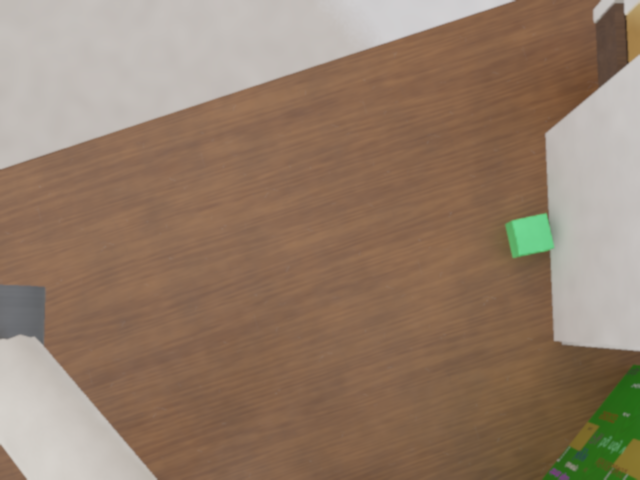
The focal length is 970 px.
The distance from the camera to the block at (529, 235) is 92.4 centimeters.
Between the spot at pixel (222, 227) and the spot at pixel (229, 208), the distance is 2.0 centimeters.
The spot at pixel (158, 58) lies at a distance from the block at (529, 235) of about 119.4 centimeters.
Going straight from the spot at pixel (352, 394) to the spot at pixel (96, 457) covers 45.3 centimeters.
